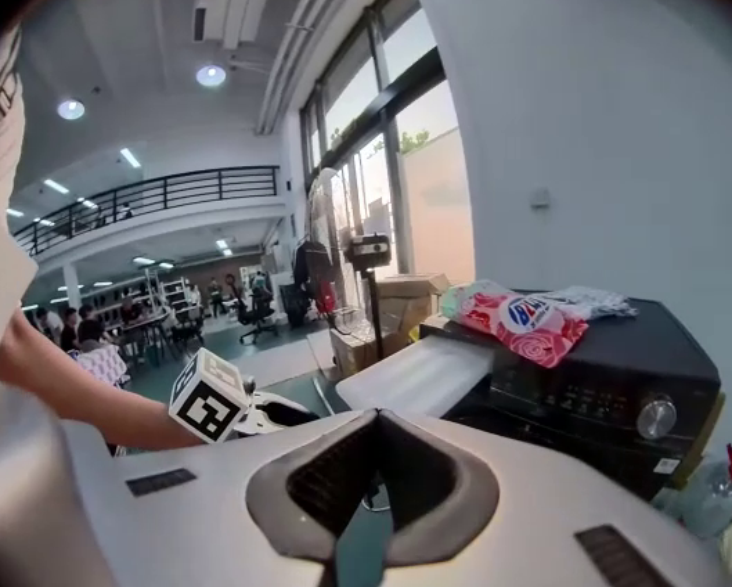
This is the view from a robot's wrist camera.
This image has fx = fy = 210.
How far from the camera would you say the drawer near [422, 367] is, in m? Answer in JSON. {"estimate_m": 0.375}
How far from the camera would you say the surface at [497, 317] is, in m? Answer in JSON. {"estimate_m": 0.342}
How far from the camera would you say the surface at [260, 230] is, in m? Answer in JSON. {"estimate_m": 5.042}
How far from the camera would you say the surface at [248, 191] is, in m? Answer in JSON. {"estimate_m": 4.258}
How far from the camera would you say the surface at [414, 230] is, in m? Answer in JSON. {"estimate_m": 1.916}
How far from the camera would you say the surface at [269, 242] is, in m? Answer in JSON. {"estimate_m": 5.319}
